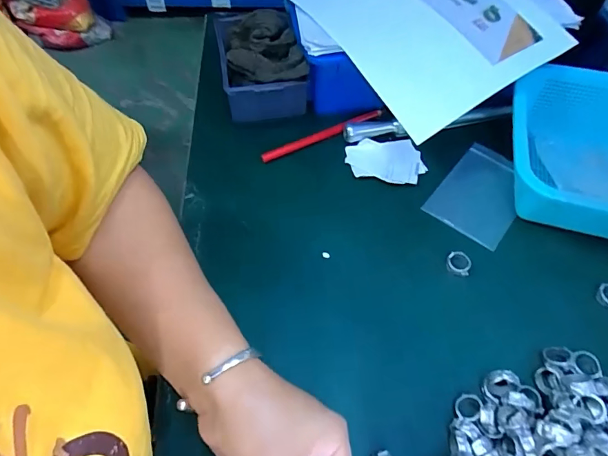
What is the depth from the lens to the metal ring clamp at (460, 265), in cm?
38.0
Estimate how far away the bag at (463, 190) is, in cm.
43.9
